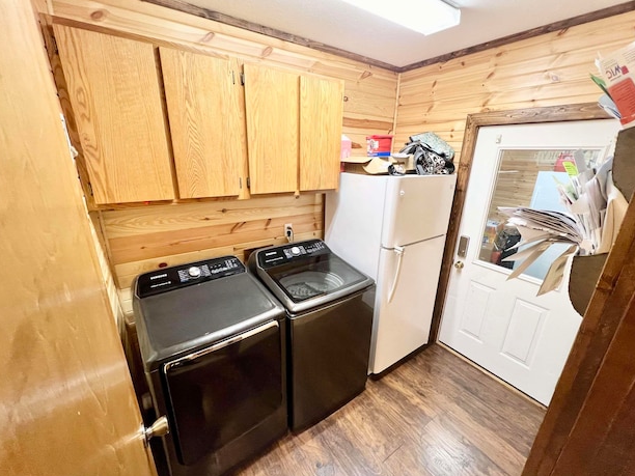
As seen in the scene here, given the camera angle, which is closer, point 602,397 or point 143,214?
point 602,397

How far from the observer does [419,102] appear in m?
2.18

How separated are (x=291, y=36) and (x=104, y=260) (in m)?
1.69

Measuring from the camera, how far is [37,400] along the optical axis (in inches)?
10.9

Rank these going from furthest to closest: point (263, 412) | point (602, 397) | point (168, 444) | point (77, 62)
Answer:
point (263, 412) → point (168, 444) → point (77, 62) → point (602, 397)

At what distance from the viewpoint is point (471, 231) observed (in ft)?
6.61

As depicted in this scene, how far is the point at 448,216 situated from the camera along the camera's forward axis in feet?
6.51

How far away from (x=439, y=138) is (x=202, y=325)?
2.03 meters

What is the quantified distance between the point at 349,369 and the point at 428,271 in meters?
0.92

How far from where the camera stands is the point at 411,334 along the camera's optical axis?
209cm

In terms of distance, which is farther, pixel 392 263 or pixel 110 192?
pixel 392 263

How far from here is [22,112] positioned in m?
0.36

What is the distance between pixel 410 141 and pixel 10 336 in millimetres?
2257

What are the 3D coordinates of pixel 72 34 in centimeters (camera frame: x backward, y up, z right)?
(-95, 71, -86)

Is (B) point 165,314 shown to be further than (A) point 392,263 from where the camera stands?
No

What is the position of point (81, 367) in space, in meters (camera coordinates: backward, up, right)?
(-0.41, -0.20, -0.36)

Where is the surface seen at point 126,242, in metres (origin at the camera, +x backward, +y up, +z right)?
(-1.46, -0.02, -1.04)

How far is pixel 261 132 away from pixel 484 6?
1277 millimetres

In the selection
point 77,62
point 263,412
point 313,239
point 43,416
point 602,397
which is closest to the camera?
point 43,416

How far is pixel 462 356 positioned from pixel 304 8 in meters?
2.70

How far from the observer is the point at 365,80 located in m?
2.11

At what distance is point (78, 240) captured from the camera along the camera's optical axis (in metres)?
0.51

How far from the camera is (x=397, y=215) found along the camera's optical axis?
1.62 metres
